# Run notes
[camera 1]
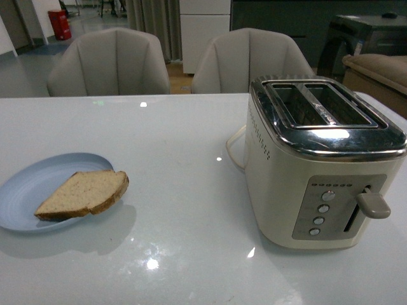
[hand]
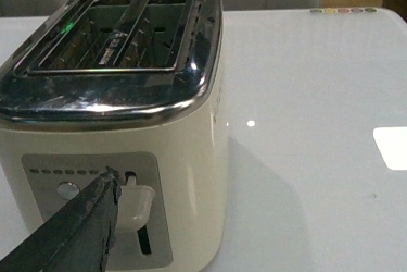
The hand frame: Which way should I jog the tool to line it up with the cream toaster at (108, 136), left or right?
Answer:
left
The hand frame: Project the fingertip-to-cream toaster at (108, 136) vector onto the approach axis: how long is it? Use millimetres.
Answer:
126
